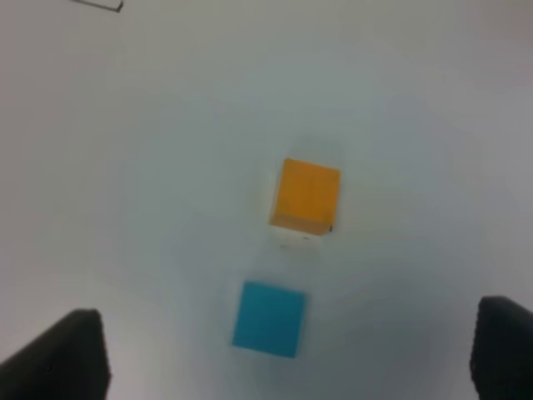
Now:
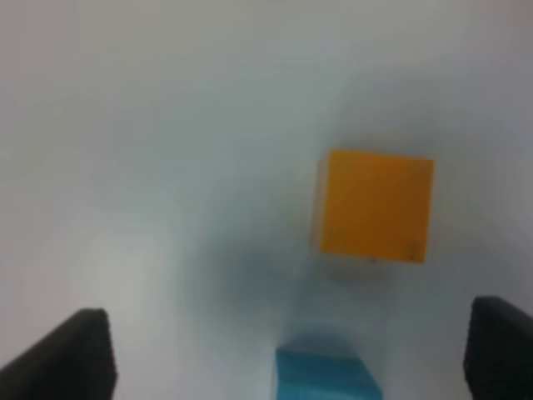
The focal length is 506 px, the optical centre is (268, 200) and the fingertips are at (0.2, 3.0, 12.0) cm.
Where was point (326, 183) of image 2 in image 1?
[282, 175]
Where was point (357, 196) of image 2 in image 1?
[298, 183]
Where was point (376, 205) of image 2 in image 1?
[308, 190]
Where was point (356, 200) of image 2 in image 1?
[298, 186]
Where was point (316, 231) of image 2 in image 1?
[273, 208]
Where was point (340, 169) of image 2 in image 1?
[290, 168]
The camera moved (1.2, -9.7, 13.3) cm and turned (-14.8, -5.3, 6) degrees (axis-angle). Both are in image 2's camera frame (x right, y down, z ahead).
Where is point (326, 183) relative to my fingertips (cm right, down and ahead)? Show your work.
Match in image 1: (282, 175)
Lens distortion: small
With the camera's turn undone = (282, 175) rotated by (14.8, 5.3, -6) degrees = (321, 35)
Disparity in y = 35 - 183 = -148 px
Pixels from centre = 35 - 200 = -165 px
Depth = (focal length · move down - pixels from centre · move ahead) / disparity = (506 · (-9.7) - (-165) · 13.3) / (-148) = (-4908.2 - (-2194.5)) / (-148) = -2713.7 / (-148) = 18.3 cm
Right of the camera = (x - centre x) · depth / focal length = (326 - 268) · 18.3 / 506 = 2.1 cm
Down from the camera = (y - centre y) · depth / focal length = (183 - 200) · 18.3 / 506 = -0.6 cm
Offset = (right, down, depth) - fingertips = (2.1, -0.6, 18.3) - (0.2, 3.0, 12.0) = (1.9, -3.6, 6.3) cm
Between the fingers? no
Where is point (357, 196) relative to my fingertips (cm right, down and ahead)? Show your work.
Match in image 1: (298, 183)
Lens distortion: small
With the camera's turn undone = (298, 183) rotated by (14.8, 5.3, -6) degrees = (339, 41)
Disparity in y = 41 - 196 = -155 px
Pixels from centre = 41 - 200 = -159 px
Depth = (focal length · move down - pixels from centre · move ahead) / disparity = (506 · (-9.7) - (-159) · 13.3) / (-155) = (-4908.2 - (-2114.7)) / (-155) = -2793.5 / (-155) = 18.0 cm
Right of the camera = (x - centre x) · depth / focal length = (357 - 268) · 18.0 / 506 = 3.2 cm
Down from the camera = (y - centre y) · depth / focal length = (196 - 200) · 18.0 / 506 = -0.1 cm
Offset = (right, down, depth) - fingertips = (3.2, -0.1, 18.0) - (0.2, 3.0, 12.0) = (3.0, -3.1, 6.0) cm
Between the fingers? no
